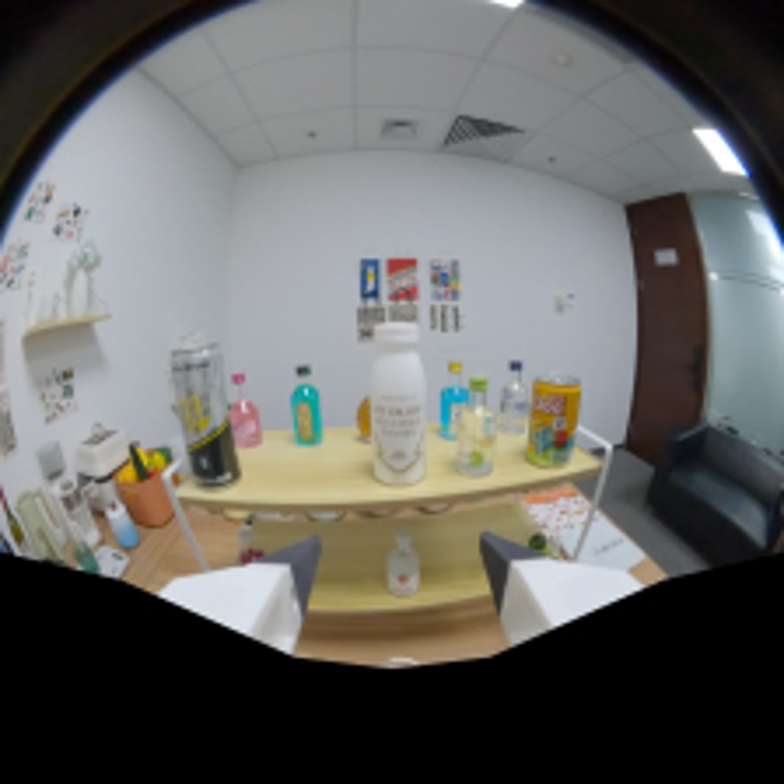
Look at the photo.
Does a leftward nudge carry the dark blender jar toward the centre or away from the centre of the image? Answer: Away from the centre
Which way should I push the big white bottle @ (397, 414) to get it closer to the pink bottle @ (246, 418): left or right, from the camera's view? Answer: Left
